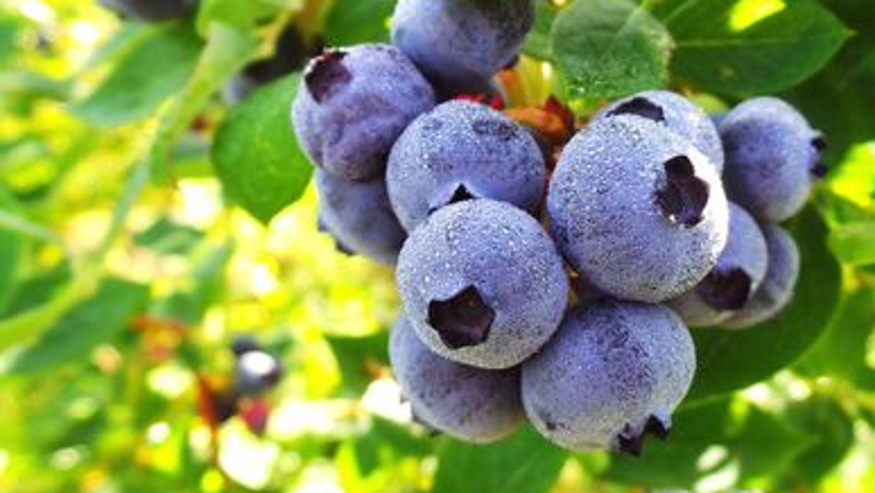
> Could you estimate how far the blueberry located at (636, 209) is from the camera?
I'd say 14.2 centimetres.
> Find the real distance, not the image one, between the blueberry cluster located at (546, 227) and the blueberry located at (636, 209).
Looks like 1.3 centimetres.
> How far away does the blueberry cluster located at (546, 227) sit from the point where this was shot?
Its depth is about 15.2 centimetres.
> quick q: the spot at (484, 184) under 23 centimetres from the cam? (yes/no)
yes
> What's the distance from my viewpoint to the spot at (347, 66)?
That's 15.8 centimetres.
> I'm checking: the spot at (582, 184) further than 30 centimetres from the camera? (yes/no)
no
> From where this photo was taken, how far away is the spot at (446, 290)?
14.0 centimetres, roughly.
